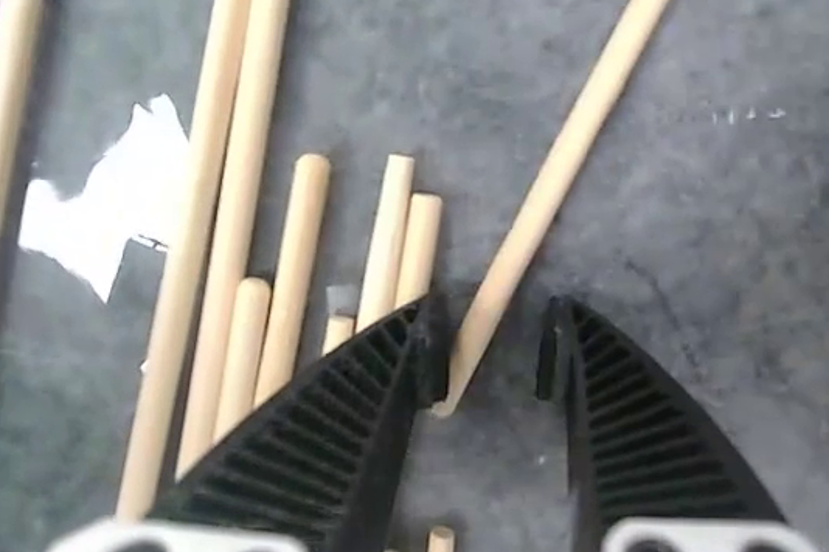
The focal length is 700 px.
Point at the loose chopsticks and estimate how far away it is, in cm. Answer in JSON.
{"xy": [225, 158], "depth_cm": 11.9}
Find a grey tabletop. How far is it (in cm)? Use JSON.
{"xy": [721, 236], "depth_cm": 12.3}
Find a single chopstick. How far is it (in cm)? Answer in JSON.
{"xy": [589, 118], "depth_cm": 11.9}
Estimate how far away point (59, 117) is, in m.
0.121
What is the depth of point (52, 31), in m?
0.119
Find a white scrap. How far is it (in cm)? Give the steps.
Location: (100, 213)
Edge pixels: (48, 258), (187, 138)
Size in the image = sqrt((187 - 48)**2 + (258 - 138)**2) = 184 px
Actual size ~ 3.3 cm
Distance from the camera = focal length * actual size / size in the image = 700 * 3.3 / 184 = 12.6 cm
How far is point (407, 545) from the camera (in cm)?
12.8
